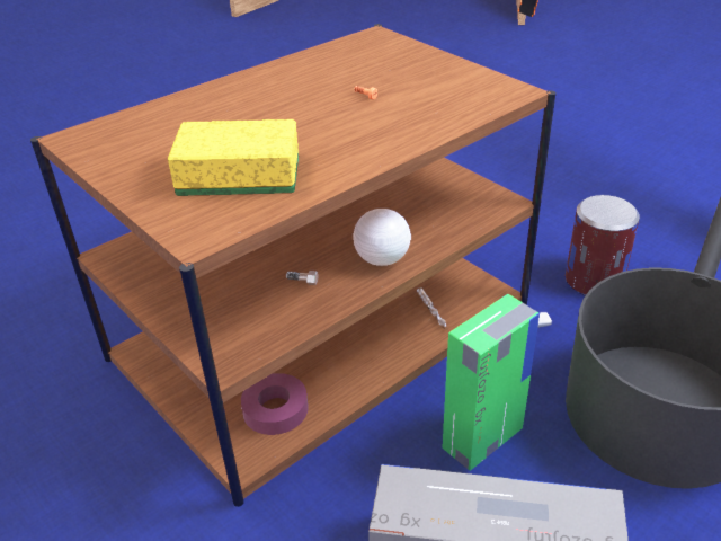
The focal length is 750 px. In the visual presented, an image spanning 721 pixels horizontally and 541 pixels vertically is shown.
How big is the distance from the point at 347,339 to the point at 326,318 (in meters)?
0.17

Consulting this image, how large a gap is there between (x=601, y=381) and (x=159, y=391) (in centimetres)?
45.5

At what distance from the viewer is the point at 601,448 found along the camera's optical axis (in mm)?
727

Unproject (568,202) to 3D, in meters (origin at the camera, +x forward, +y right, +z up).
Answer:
(1.101, 0.309, 0.101)

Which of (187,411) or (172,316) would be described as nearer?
(172,316)

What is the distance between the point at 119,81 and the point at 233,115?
2.804 feet

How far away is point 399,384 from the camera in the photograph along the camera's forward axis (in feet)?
2.67

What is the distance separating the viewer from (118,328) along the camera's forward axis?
91.4 cm

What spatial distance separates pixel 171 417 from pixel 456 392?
0.30m

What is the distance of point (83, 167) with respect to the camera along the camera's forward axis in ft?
2.16

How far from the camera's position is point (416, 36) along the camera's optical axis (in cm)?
163.5

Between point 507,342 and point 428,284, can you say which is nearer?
point 507,342

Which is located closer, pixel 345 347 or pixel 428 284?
pixel 345 347

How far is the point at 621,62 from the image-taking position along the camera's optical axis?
1501 mm

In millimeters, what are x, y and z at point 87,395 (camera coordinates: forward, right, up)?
(830, -296, -135)

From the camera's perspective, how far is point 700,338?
81.3 cm

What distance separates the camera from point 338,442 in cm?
76.5

